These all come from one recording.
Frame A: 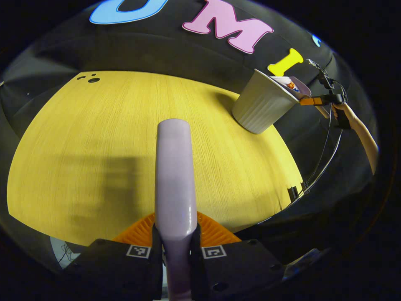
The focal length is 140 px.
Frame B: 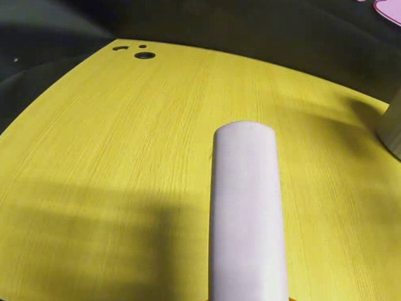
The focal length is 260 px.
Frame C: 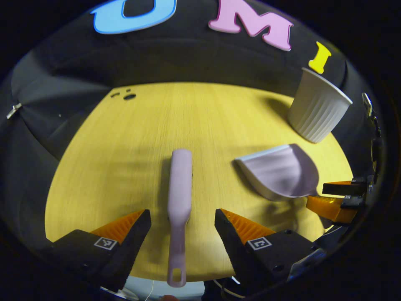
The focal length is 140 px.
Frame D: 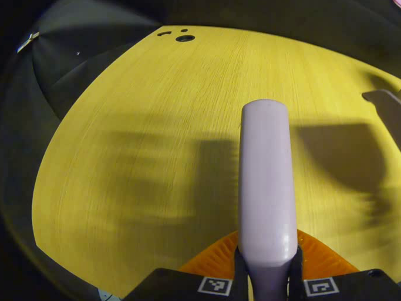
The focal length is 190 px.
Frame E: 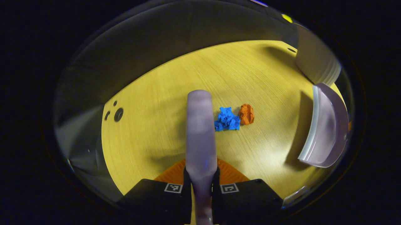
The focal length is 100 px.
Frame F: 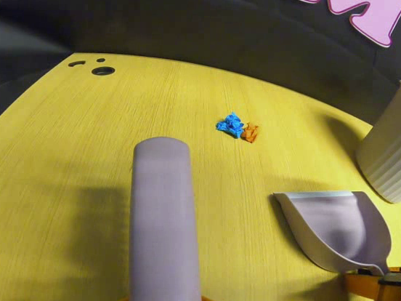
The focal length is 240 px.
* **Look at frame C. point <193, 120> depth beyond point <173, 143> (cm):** 6.0
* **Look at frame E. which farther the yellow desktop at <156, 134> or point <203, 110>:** yellow desktop at <156, 134>
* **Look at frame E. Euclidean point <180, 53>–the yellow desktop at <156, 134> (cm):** 29.4
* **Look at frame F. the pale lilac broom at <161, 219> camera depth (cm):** 11.4
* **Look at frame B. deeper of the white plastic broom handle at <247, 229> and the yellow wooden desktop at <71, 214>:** yellow wooden desktop
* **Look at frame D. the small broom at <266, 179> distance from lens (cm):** 11.1
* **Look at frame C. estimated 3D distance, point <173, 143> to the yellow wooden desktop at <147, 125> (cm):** 11.0
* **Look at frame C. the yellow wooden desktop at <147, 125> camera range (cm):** 34.9
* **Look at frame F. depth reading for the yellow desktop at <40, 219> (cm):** 20.1
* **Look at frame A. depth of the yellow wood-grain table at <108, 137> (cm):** 26.2
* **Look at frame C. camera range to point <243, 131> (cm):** 36.8
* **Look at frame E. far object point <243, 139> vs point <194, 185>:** point <243, 139>
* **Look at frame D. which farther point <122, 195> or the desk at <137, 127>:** desk at <137, 127>
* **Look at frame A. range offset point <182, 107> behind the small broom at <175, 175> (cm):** 33.3
